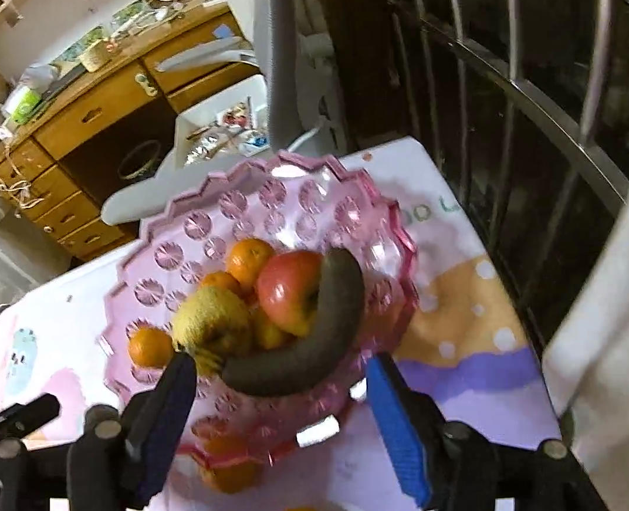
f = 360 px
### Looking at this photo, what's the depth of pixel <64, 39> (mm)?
Depth: 1071mm.

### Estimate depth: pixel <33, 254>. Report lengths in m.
About 1.242m.

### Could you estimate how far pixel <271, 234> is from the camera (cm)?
Depth: 35.3cm.

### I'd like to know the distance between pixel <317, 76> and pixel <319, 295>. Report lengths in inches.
Just about 17.5in.

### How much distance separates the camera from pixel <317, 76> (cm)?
Depth: 54.2cm.

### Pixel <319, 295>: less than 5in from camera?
no

